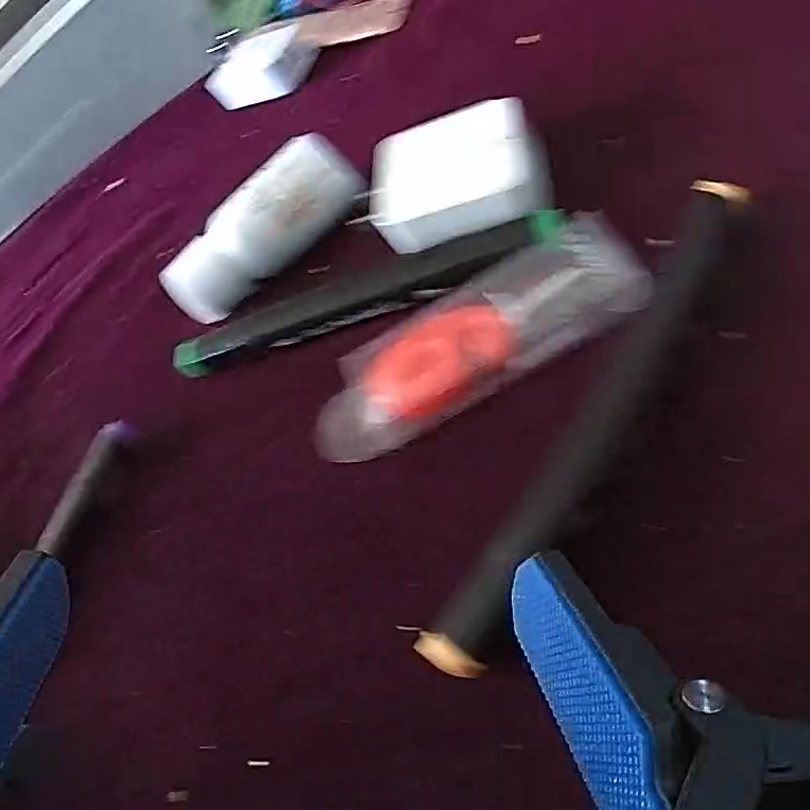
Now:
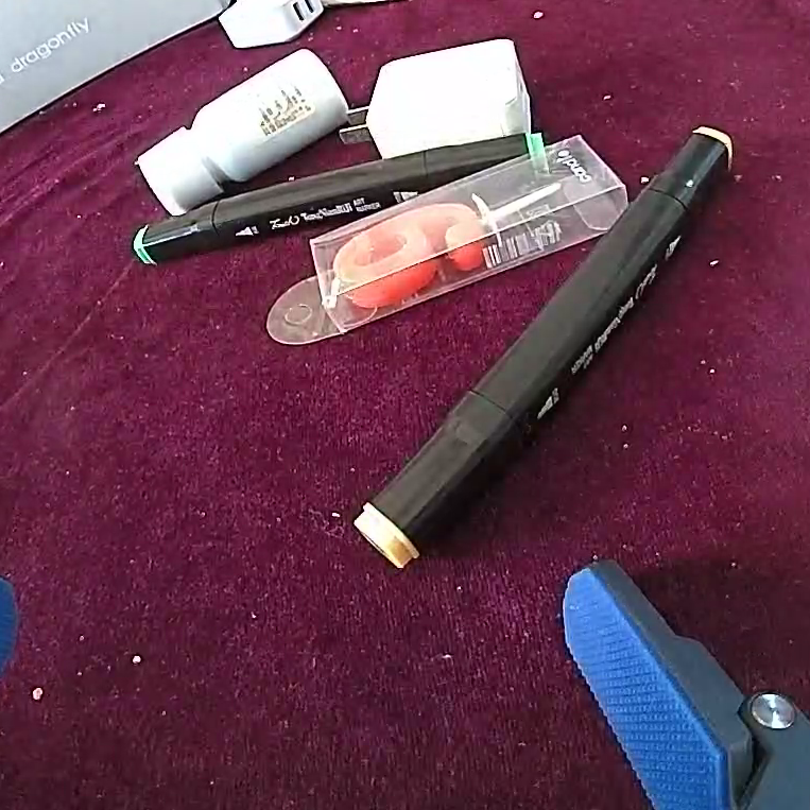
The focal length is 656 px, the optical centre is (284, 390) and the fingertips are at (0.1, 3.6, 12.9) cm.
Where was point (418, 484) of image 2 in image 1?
[479, 602]
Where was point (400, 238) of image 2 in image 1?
[432, 348]
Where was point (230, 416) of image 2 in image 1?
[302, 538]
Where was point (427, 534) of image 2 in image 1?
[490, 649]
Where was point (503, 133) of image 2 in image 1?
[516, 215]
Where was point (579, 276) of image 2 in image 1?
[606, 381]
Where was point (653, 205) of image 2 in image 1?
[670, 292]
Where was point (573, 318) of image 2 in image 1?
[604, 424]
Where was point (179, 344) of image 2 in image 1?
[243, 463]
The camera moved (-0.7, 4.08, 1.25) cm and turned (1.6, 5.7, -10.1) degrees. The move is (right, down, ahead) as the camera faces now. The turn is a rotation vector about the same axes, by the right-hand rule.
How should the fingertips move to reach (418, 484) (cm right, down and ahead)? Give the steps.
Same point in image 1: (479, 602)
Lens distortion: too large to triangulate
Depth ≈ 12.7 cm
Right of the camera = (x - centre x) × depth / focal length = (418 - 284) × 12.7 / 656 = 2.6 cm
Down from the camera = (y - centre y) × depth / focal length = (484 - 390) × 12.7 / 656 = 1.8 cm
From the fingertips = (right, down, depth) - fingertips = (2.6, 1.8, 12.7) - (0.1, 3.6, 12.9) = (2.5, -1.8, -0.2) cm
Is that point where the fingertips would close? maybe
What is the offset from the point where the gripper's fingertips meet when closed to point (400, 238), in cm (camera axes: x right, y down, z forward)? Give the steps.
Same point in image 1: (432, 348)
Lens distortion: small
Without the rotation = (432, 348) rotated by (-1.6, -5.7, 10.1) degrees = (368, 387)
Disparity in y = 387 - 238 = 149 px
Pixels from centre = 387 - 390 = -3 px
Depth = (focal length × move down - pixels from centre × move ahead) / disparity = (656 × 4.08 - (-3) × 1.25) / 149 = (2676.48 - (-3.75)) / 149 = 2680.23 / 149 = 18.0 cm
Right of the camera ≈ 3.3 cm
Down from the camera ≈ -4.3 cm
From the fingertips = (right, down, depth) - fingertips = (3.3, -4.3, 18.0) - (0.1, 3.6, 12.9) = (3.2, -7.9, 5.1) cm
Is that point where the fingertips would close? no
